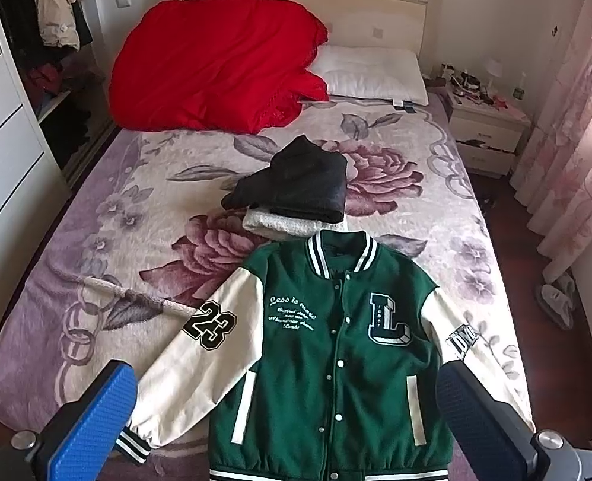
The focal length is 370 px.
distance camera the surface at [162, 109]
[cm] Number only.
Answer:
132.2
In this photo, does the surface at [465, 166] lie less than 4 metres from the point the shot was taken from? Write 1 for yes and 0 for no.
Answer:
1
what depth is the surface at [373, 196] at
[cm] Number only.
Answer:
116.3
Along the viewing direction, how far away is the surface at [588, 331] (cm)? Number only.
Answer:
125.5
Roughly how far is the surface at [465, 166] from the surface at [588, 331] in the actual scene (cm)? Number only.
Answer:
114.8
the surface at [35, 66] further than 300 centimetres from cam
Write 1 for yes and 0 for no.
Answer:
0
